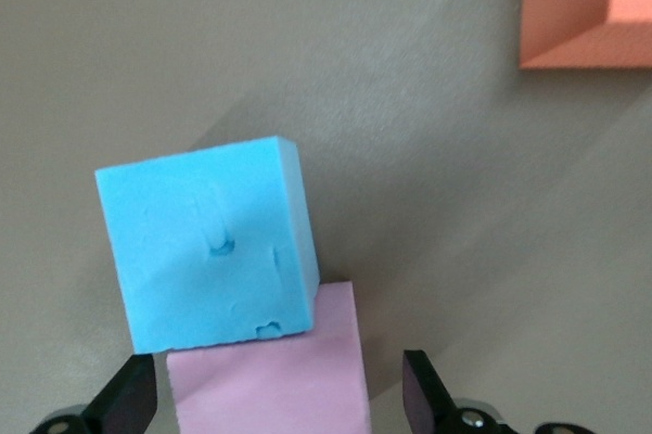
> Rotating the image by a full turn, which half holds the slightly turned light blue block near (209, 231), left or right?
Left
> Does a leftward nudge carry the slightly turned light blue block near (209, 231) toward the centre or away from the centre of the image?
Away from the centre
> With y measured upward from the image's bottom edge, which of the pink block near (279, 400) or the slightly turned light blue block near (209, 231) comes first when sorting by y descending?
The slightly turned light blue block
